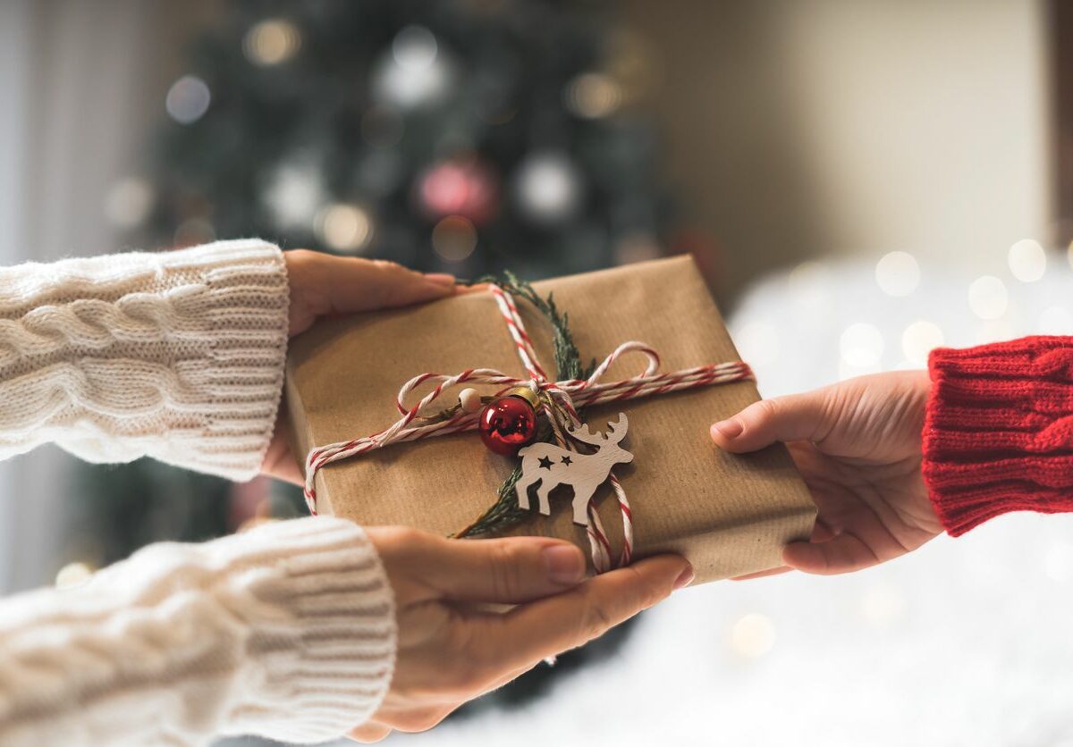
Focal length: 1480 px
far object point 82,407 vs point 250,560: point 82,407
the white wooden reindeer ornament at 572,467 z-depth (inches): 21.6
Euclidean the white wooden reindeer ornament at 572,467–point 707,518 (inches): 2.1
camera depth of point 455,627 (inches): 20.1
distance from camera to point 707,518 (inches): 21.5
